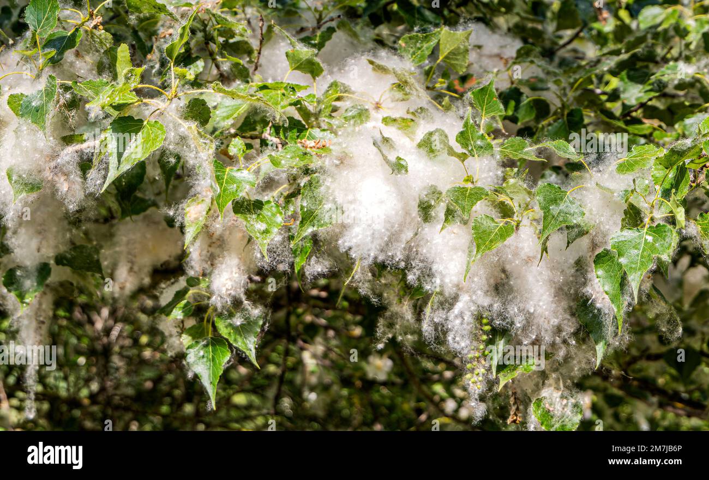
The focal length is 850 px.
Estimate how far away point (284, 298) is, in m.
1.077
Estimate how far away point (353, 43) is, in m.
0.849
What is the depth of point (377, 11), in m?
0.907
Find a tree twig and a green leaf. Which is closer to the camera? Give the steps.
Tree twig: pixel (259, 42), depth ≈ 80.4 cm
Green leaf: pixel (252, 101), depth ≈ 68.4 cm
Compare the depths: 68.4 < 80.4
Closer: green leaf
